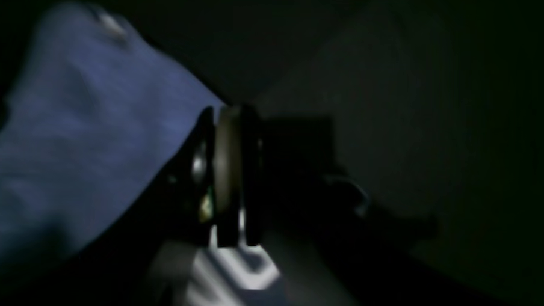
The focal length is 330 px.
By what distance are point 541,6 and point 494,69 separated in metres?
0.07

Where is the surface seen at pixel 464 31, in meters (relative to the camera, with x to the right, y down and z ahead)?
(0.136, -0.087, 0.246)

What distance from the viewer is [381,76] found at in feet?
0.77

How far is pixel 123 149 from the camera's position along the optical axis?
203mm

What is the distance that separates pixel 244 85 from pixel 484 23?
17.8 cm

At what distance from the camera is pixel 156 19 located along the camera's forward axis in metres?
0.23

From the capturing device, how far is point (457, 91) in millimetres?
237

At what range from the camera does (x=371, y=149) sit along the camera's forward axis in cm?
22.5

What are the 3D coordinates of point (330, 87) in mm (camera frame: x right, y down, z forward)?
(40, -45, 231)

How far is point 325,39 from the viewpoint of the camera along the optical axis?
9.35 inches

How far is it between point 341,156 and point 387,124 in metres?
0.04

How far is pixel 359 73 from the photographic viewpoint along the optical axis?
0.23 meters

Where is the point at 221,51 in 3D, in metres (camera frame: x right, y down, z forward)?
(-0.036, -0.073, 0.230)

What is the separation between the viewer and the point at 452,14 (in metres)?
0.25

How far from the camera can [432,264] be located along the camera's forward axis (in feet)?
0.70

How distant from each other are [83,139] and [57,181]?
3.1cm

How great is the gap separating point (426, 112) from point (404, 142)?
2.7cm

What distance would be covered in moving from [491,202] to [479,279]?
47 millimetres
